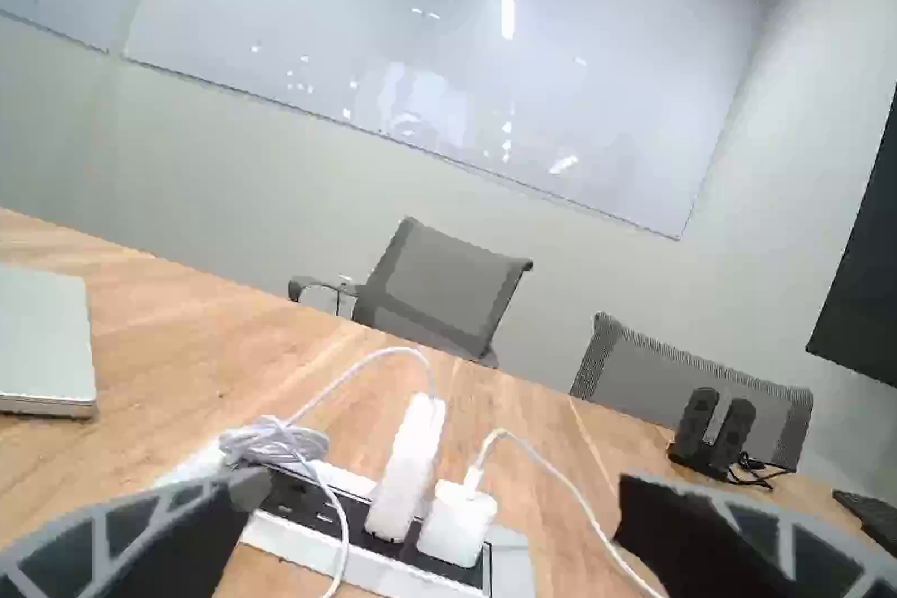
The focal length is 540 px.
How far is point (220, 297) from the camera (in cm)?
77.4
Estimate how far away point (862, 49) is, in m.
1.514
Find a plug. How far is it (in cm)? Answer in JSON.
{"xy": [411, 466], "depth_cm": 32.5}
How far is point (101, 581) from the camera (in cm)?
6.4
